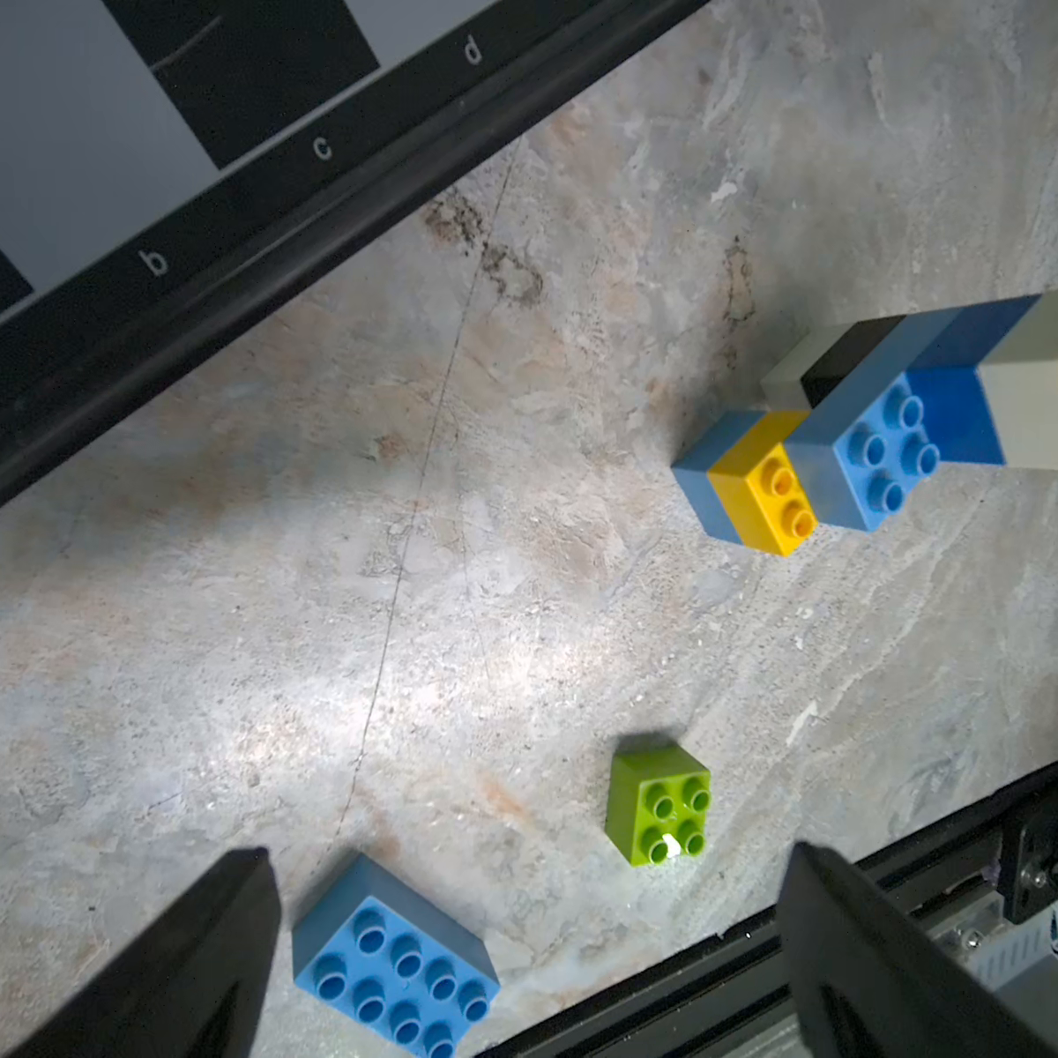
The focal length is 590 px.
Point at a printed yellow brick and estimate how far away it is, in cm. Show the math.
Position in the image: (756, 482)
Opposite edges: (755, 425), (767, 551)
Span in the image = √((767 - 755)² + (551 - 425)²) = 127 px
Actual span ≈ 3.9 cm
Depth = focal length × actual span / span in the image = 590 × 3.9 / 127 = 18.1 cm
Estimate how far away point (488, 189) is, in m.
0.174
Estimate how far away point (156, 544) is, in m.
0.157
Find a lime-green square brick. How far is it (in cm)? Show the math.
Position in the image: (662, 784)
Opposite edges: (608, 806), (709, 806)
Span in the image = 709 - 608 = 101 px
Actual span ≈ 3.6 cm
Depth = focal length × actual span / span in the image = 590 × 3.6 / 101 = 21.0 cm
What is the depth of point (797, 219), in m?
0.217
